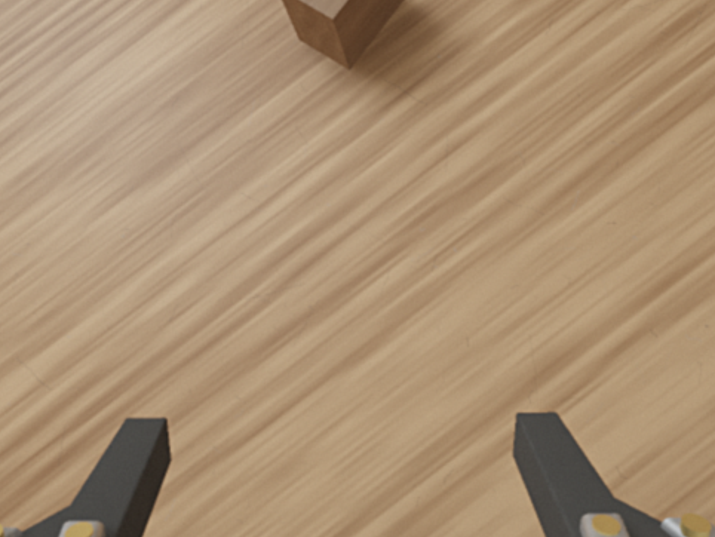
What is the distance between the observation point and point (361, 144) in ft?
0.810

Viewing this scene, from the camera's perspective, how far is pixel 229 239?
24.7 cm

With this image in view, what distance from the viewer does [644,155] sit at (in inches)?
9.05

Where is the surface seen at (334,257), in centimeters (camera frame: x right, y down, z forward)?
(-0.8, -0.4, 23.9)

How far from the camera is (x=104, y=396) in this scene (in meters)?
0.241

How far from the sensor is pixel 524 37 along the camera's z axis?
0.246 metres

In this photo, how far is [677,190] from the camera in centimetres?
22.5

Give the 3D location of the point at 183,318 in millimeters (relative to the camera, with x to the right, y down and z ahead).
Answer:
(-63, 18, 243)

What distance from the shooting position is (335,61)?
0.255 meters

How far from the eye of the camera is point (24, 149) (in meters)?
0.270

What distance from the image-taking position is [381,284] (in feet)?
0.768

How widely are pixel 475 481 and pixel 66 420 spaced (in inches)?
5.72

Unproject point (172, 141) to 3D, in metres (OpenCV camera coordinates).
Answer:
(-0.073, -0.050, 0.260)

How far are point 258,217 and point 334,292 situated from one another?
0.041 metres
